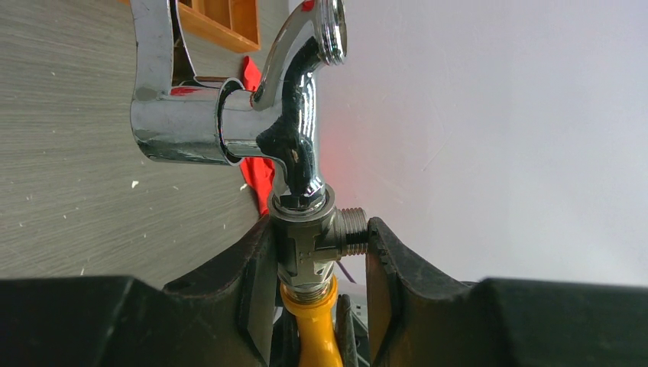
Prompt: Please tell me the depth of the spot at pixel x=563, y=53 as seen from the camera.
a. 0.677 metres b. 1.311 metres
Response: a

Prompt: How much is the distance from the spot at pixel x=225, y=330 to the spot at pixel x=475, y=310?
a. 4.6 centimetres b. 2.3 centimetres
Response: a

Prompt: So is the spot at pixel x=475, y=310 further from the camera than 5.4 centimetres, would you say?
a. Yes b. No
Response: b

